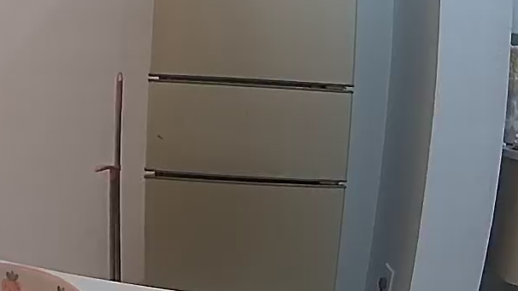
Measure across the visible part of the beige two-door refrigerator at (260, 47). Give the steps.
Real size ≈ 51.1 cm
Opposite edges: (152, 39), (354, 54)
Size in the image = √((354 − 152)² + (54 − 39)²) = 203 px
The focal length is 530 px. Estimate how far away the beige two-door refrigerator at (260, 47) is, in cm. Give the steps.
Distance = focal length × real size / size in the image = 530 × 51.1 / 203 = 133.4 cm
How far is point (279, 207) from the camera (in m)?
1.330
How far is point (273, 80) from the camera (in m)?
1.300
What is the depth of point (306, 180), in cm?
132.7
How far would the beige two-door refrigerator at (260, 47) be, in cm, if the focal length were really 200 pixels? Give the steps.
Distance = focal length × real size / size in the image = 200 × 51.1 / 203 = 50.3 cm
